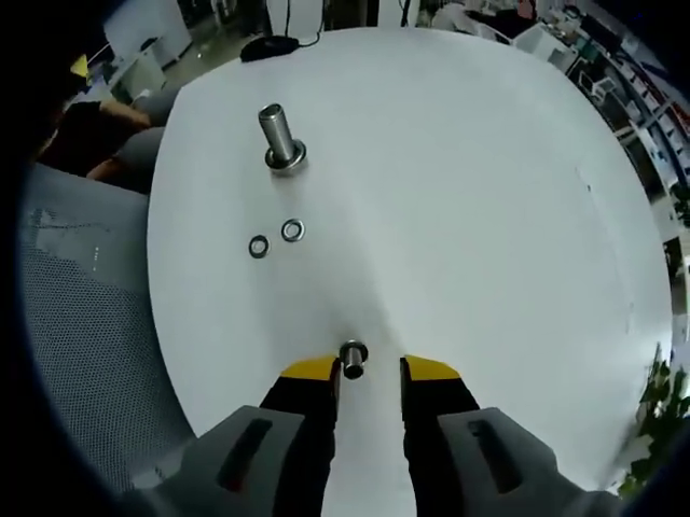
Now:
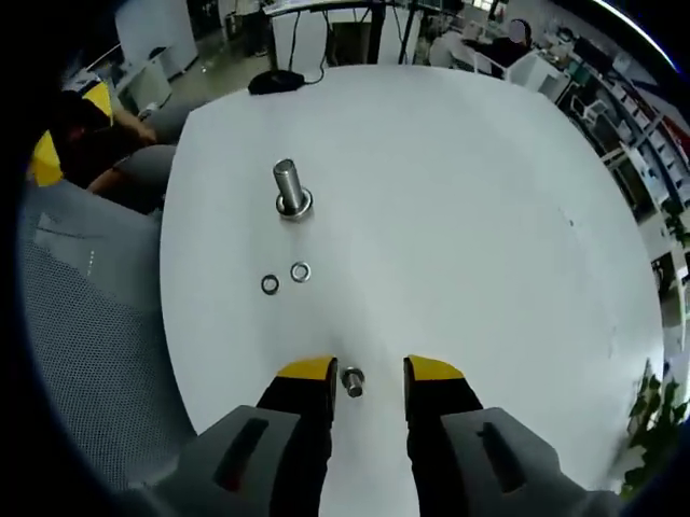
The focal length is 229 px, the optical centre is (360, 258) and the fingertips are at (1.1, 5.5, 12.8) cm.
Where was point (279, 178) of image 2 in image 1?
[266, 124]
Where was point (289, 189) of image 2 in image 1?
[278, 137]
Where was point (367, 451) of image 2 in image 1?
[371, 440]
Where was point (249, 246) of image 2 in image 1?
[237, 206]
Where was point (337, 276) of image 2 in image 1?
[335, 233]
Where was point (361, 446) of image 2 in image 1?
[365, 434]
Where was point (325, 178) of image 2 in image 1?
[319, 138]
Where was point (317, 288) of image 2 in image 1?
[312, 249]
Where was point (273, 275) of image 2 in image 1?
[262, 236]
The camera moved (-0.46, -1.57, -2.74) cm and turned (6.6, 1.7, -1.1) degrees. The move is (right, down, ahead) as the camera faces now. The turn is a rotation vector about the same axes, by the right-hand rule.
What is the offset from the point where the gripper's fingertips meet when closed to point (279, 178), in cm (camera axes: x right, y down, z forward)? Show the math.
Same point in image 1: (266, 124)
Lens distortion: too large to triangulate
Depth by eye: about 16.9 cm
Right of the camera: about -6.6 cm
Down from the camera: about -6.5 cm
From the fingertips = (right, down, depth) - fingertips = (-6.6, -6.5, 16.9) - (1.1, 5.5, 12.8) = (-7.7, -12.0, 4.1) cm
Between the fingers? no
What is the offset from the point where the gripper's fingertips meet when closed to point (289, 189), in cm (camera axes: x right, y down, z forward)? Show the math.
Same point in image 1: (278, 137)
Lens distortion: too large to triangulate
Depth by eye: about 18.3 cm
Right of the camera: about -6.1 cm
Down from the camera: about -5.9 cm
From the fingertips = (right, down, depth) - fingertips = (-6.1, -5.9, 18.3) - (1.1, 5.5, 12.8) = (-7.2, -11.4, 5.5) cm
Between the fingers? no
